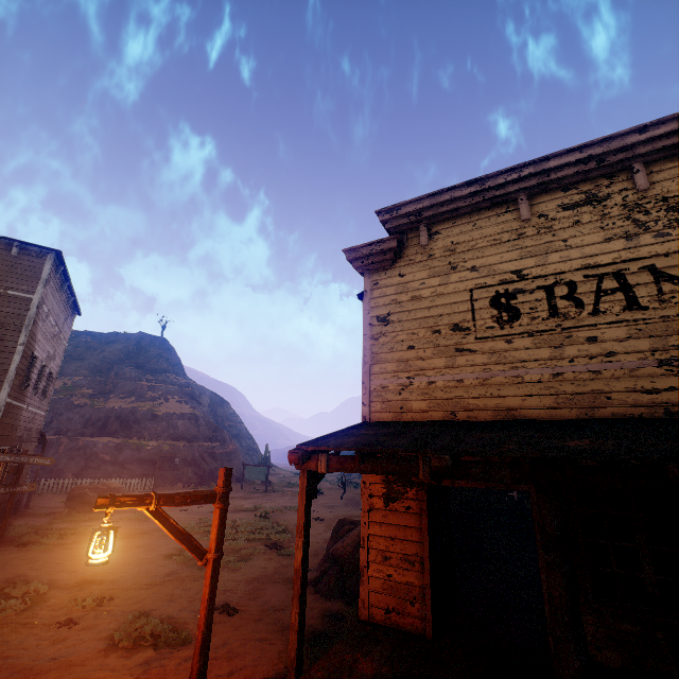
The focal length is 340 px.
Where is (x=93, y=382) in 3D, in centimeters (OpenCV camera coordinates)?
(-2957, 517, 4088)

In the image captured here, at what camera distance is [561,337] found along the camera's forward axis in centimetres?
555

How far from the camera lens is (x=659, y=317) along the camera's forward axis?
502 cm

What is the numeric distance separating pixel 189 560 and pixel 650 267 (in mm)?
14515

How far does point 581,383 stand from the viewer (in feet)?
17.2

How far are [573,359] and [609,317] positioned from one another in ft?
2.74

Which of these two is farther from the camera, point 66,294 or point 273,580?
point 66,294

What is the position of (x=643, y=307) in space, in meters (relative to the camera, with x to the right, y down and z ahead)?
(4.60, -0.49, 5.14)

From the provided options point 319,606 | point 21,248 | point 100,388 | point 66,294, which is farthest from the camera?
point 100,388

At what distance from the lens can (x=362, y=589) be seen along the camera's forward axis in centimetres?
588

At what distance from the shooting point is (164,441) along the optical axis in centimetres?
3253

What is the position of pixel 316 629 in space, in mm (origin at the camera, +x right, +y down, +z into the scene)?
(-496, 6310, 7383)

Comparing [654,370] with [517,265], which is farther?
[517,265]

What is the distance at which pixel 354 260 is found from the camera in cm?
784

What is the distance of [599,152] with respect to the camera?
581cm

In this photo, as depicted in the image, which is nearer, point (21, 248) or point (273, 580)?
point (273, 580)

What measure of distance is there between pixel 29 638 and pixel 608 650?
9.99 metres

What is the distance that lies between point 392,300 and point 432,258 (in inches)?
47.5

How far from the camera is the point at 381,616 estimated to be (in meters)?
5.63

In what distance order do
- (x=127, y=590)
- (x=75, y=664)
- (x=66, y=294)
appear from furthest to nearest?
1. (x=66, y=294)
2. (x=127, y=590)
3. (x=75, y=664)

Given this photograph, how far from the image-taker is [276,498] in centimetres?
2623

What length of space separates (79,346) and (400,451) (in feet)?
196

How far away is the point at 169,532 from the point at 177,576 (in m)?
7.58
